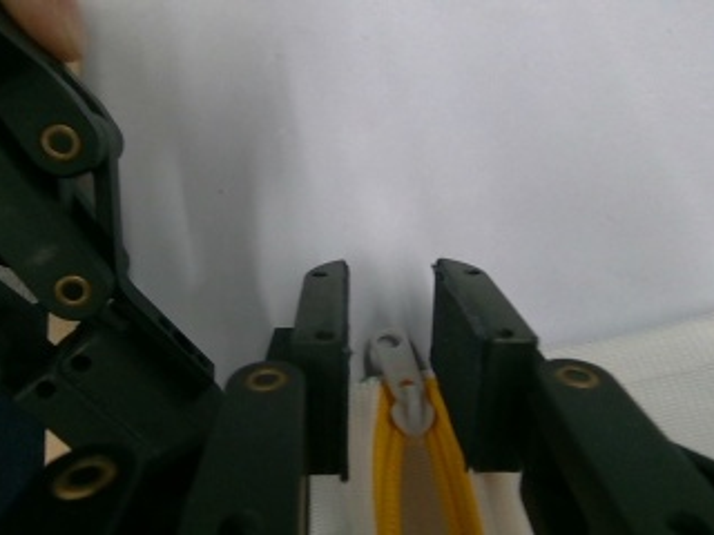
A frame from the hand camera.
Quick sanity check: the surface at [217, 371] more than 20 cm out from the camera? No
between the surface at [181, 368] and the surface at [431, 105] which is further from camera Probably the surface at [431, 105].
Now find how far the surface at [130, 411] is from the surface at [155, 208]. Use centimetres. Somewhere around 7.5 cm.
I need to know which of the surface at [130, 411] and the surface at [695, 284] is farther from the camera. The surface at [695, 284] sits farther back.
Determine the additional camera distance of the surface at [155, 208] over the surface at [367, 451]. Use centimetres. I'd say 4.1 cm.
